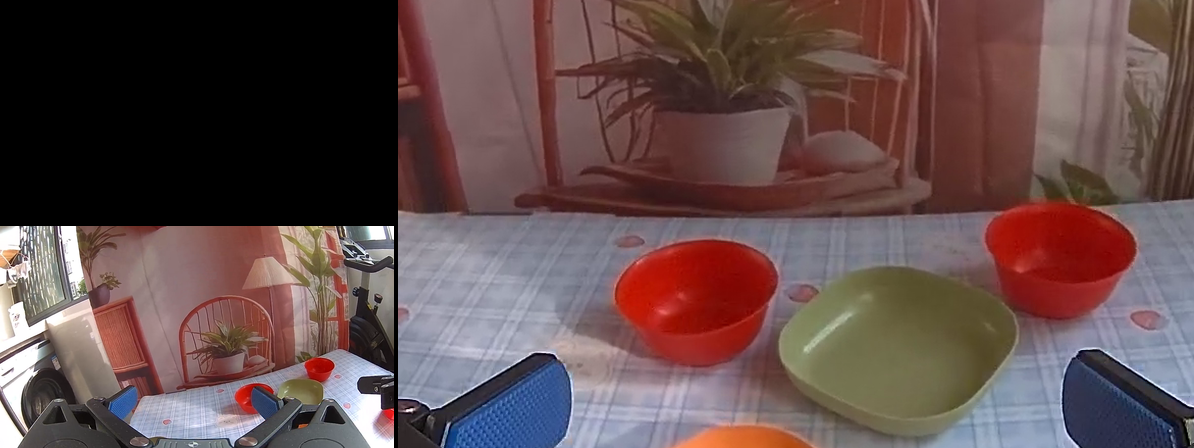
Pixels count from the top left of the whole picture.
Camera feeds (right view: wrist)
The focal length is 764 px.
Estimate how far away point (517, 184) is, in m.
0.844
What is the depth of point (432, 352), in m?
0.549
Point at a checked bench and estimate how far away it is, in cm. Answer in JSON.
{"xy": [465, 283], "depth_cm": 63.7}
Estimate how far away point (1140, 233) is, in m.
0.655
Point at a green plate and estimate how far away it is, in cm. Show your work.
Location: (898, 349)
Edge pixels: (808, 303), (987, 389)
Size in the image = √((987 - 808)² + (389 - 303)²) = 199 px
True size ≈ 14.3 cm
Distance = focal length × true size / size in the image = 764 × 14.3 / 199 = 54.9 cm
